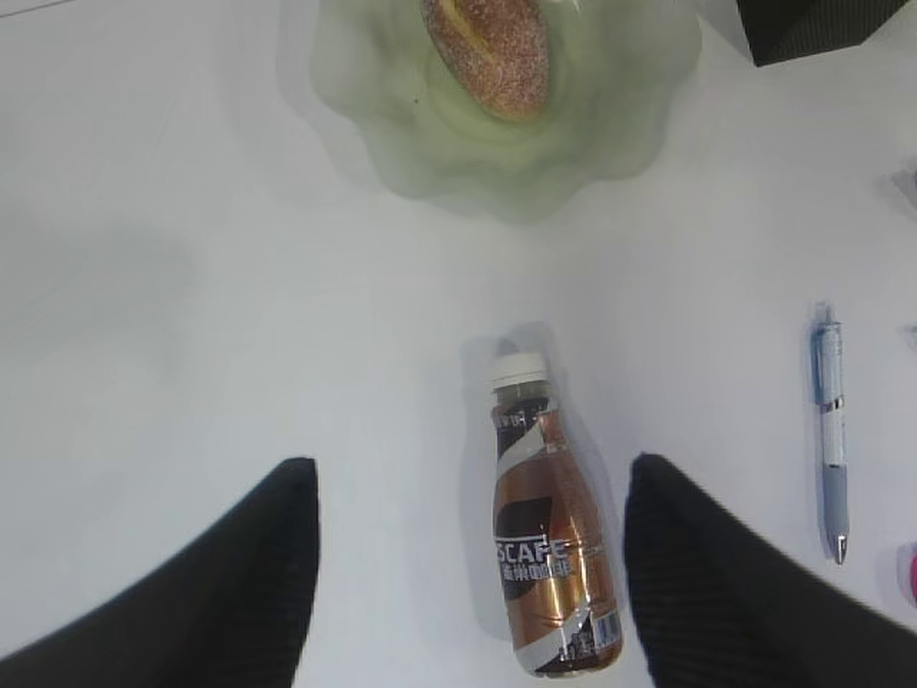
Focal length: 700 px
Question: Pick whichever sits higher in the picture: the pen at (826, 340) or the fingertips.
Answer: In the picture, the pen at (826, 340) appears higher than the fingertips.

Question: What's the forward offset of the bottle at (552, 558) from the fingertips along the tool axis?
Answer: It's 19 centimeters.

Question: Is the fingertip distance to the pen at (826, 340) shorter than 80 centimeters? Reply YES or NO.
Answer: YES.

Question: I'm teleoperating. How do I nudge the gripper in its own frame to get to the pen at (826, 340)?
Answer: You'd move 21 centimeters right, 9 centimeters down and 29 centimeters forward.

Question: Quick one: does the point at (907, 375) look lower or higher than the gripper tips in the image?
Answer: The point at (907, 375) is higher in the image.

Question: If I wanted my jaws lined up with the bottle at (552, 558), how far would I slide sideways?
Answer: Should be 4 centimeters right.

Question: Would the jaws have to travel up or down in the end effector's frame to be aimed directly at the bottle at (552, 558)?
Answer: The gripper should go down.

